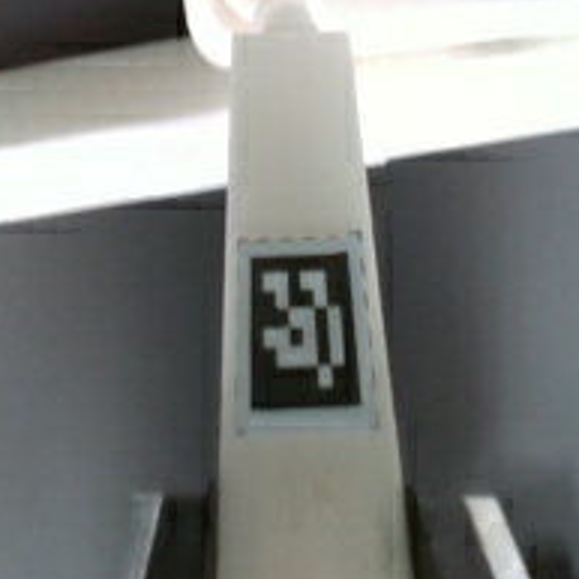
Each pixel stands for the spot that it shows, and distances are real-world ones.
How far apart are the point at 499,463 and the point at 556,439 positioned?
3.7cm

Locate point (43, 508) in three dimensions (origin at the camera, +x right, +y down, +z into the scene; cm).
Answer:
(-18.3, 9.2, 35.2)

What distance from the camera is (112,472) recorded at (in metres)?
0.33

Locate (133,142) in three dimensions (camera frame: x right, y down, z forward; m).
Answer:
(-0.059, -0.031, 0.177)

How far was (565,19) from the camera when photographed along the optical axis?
164 mm

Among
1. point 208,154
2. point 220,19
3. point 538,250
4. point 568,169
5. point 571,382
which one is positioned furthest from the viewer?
point 571,382

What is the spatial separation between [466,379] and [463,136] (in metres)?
0.14

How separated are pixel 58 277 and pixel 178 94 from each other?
4.54 inches

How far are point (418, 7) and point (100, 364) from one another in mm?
210

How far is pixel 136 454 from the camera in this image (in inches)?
12.73

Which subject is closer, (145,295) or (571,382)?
(145,295)

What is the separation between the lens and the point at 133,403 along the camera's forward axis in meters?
0.30

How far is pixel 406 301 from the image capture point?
0.26 m

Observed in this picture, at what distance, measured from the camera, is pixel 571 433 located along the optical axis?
0.33 m

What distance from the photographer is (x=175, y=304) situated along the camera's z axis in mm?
260

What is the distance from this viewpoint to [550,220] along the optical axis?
0.24 meters

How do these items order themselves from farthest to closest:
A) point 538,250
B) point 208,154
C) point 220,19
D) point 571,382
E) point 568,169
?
point 571,382
point 538,250
point 568,169
point 208,154
point 220,19

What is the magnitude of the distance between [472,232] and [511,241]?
2.1 cm

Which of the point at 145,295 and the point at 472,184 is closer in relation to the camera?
the point at 472,184

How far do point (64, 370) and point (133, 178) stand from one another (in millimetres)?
134

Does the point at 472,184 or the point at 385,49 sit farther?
the point at 472,184

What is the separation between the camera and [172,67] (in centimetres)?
18.2

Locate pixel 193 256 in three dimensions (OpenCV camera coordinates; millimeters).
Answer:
(-50, -10, 244)
